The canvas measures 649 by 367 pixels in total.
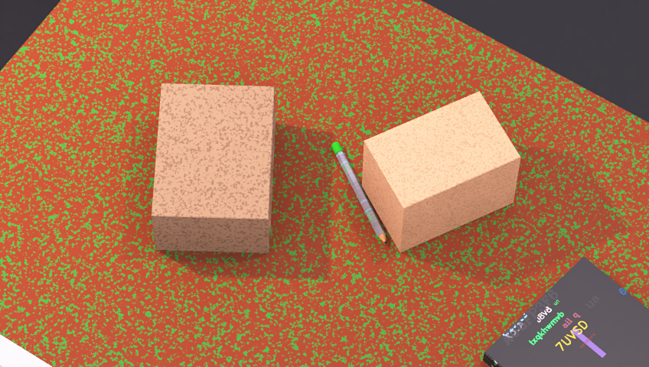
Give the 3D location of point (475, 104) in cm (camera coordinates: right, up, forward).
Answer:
(15.4, 8.1, 229.2)

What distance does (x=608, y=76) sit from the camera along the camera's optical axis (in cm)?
327.4

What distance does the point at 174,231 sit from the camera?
7.476ft

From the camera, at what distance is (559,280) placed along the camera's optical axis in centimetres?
228.1

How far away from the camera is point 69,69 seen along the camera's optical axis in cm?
242.3

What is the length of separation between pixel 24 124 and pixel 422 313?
473 millimetres

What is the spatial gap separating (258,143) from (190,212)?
0.105 meters

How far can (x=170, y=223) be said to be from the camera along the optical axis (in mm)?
2265

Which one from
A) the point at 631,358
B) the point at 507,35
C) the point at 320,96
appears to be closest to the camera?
the point at 631,358

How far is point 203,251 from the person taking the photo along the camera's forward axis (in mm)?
2315

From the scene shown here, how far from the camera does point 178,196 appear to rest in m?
2.262

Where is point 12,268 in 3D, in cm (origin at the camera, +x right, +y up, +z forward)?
(-31.9, -8.7, 230.5)

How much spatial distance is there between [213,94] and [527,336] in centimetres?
40.6

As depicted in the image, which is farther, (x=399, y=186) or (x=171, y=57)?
(x=171, y=57)

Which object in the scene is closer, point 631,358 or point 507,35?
point 631,358

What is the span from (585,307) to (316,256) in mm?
279

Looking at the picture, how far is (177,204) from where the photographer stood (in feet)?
7.407
